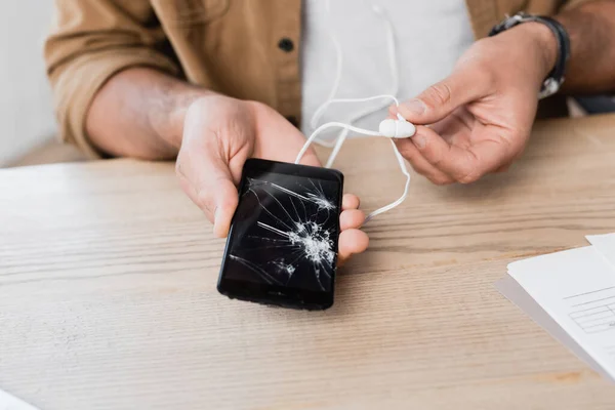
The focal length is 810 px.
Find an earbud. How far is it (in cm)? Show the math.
Location: (397, 128)
Opposite edges: (378, 127), (415, 129)
Size in pixels = sqrt((415 - 378)^2 + (129 - 127)^2) = 37 px
Real size ≈ 2.4 cm
Depth = focal length * real size / size in pixels = 810 * 2.4 / 37 = 52.5 cm
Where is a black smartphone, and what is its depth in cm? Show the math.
Location: (284, 236)
Opposite edges: (272, 303), (296, 165)
Size in pixels = sqrt((296 - 272)^2 + (303 - 165)^2) = 140 px
Real size ≈ 8.6 cm
Depth = focal length * real size / size in pixels = 810 * 8.6 / 140 = 49.8 cm
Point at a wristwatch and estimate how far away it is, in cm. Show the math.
Location: (562, 47)
Opposite edges: (520, 12), (563, 81)
Size in pixels = sqrt((563 - 520)^2 + (81 - 12)^2) = 81 px
Real size ≈ 6.5 cm
Depth = focal length * real size / size in pixels = 810 * 6.5 / 81 = 65.0 cm
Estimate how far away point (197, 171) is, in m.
0.531
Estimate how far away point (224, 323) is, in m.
0.487
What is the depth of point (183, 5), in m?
0.725
